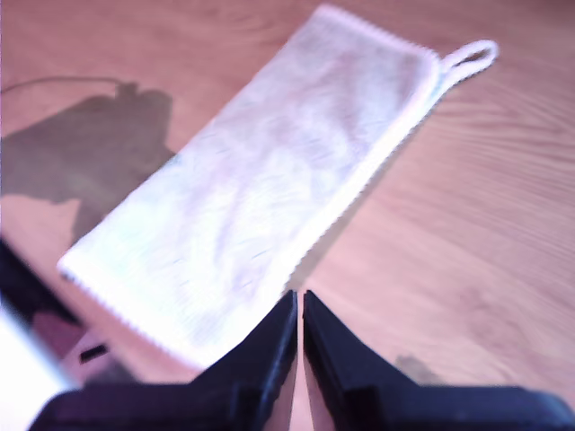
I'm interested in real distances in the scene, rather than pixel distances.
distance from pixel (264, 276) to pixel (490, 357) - 129 millimeters
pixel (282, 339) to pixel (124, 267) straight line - 211 millimeters
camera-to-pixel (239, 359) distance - 87 millimeters
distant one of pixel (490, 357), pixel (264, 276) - Pixel (264, 276)
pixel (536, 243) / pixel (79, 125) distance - 365 millimeters
